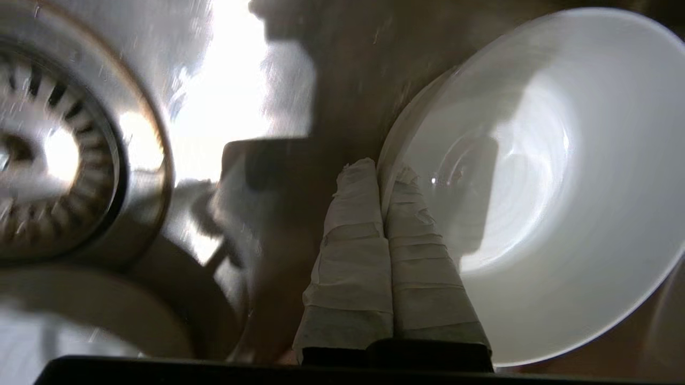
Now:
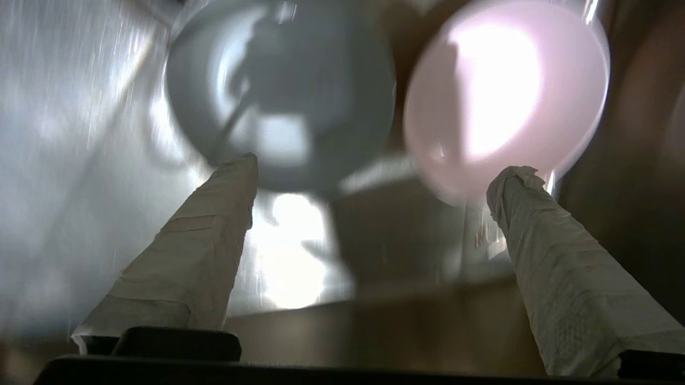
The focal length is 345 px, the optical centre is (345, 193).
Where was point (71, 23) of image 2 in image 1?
out of view
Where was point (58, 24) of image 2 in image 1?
out of view
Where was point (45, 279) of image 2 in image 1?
out of view
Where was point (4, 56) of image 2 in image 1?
out of view
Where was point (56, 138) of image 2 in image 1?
out of view
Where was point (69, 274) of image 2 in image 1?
out of view
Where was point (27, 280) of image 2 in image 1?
out of view
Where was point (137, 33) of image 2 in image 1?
out of view
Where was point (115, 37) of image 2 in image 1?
out of view
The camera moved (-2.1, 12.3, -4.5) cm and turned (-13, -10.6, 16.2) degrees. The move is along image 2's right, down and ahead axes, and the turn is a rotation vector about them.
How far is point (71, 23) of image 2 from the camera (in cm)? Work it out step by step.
Match in image 1: out of view, so can't triangulate
Depth by eye ≈ 19.7 cm
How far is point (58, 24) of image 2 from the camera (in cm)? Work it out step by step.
Match in image 1: out of view, so can't triangulate
Depth by eye ≈ 19.6 cm
